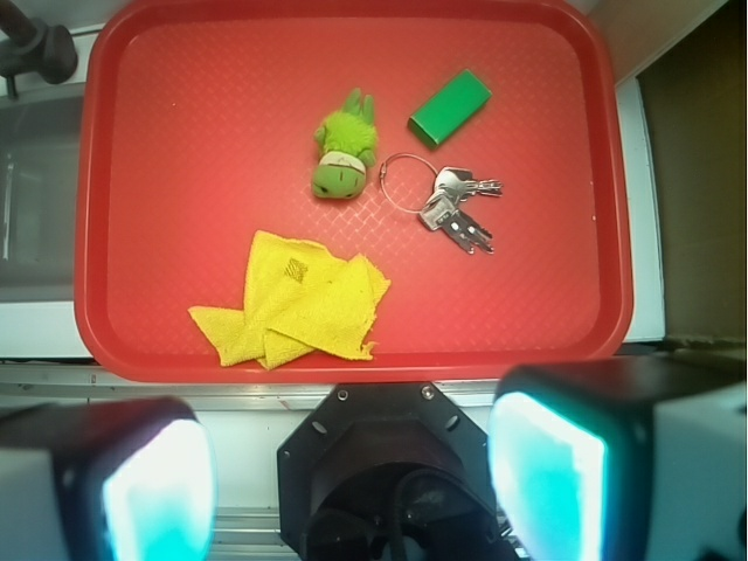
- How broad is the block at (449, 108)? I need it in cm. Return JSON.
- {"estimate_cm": 3.0}
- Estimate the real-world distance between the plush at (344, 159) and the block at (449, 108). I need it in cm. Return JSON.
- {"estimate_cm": 9.5}
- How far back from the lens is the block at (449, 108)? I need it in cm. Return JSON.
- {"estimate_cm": 28.7}
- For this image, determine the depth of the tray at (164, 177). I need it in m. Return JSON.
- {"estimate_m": 0.290}
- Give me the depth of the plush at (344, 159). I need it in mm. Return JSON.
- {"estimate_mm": 263}
